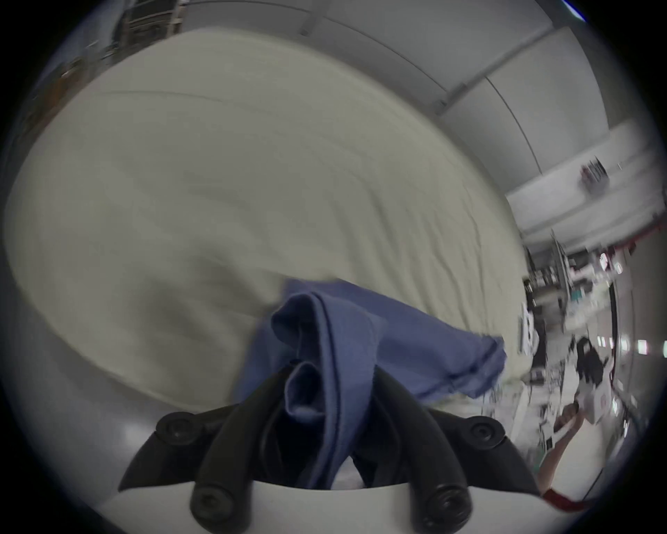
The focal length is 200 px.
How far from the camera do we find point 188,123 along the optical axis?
168 mm

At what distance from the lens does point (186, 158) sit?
0.529 ft

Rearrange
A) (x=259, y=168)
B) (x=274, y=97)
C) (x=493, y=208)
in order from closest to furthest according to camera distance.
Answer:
(x=259, y=168)
(x=274, y=97)
(x=493, y=208)

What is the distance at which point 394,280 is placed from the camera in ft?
0.826

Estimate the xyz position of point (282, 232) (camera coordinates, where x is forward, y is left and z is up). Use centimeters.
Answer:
(19.5, 5.3, 3.6)

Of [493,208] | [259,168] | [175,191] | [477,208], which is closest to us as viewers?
[175,191]

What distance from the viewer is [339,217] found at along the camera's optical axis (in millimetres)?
235

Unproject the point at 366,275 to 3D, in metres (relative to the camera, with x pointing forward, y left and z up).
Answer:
(0.231, -0.038, -0.009)

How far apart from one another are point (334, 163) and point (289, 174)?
7.5 cm

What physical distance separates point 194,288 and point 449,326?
34.4 centimetres

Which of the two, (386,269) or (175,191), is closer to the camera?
(175,191)

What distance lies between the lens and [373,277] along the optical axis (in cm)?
23.6

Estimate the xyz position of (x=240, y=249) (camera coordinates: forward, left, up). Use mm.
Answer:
(171, 87, 18)

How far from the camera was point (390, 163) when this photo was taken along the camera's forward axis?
12.86 inches

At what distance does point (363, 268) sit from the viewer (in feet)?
0.761

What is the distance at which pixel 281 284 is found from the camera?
0.180 meters

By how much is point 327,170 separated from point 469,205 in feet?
1.560

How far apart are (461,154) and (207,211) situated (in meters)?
0.967

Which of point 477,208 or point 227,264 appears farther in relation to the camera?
point 477,208

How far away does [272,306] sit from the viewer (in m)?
0.170

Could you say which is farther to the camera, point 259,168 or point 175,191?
point 259,168

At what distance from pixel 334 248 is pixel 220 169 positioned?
15.9 centimetres

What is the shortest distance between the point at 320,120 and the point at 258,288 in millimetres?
292
